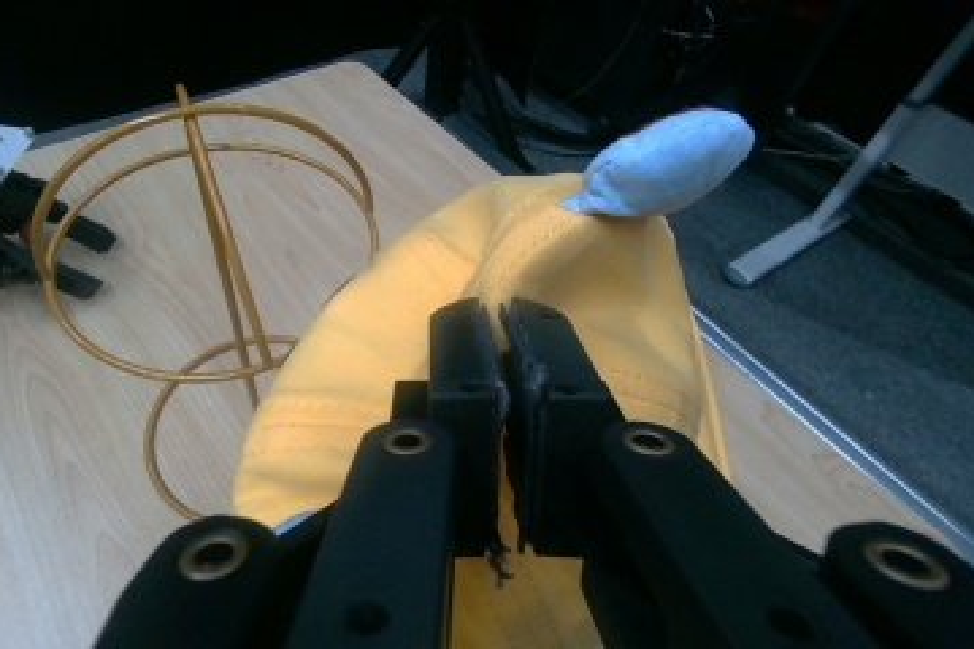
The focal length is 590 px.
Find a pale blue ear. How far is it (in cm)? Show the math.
Pixel: (666, 163)
Edges: (571, 210), (750, 127)
Apparent span = √((750 − 571)² + (210 − 127)²) = 197 px
True span ≈ 3.7 cm
Depth = focal length × true span ÷ apparent span = 590 × 3.7 ÷ 197 = 11.1 cm
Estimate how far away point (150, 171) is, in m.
0.60
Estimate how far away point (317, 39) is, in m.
1.75
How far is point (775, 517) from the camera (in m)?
0.42
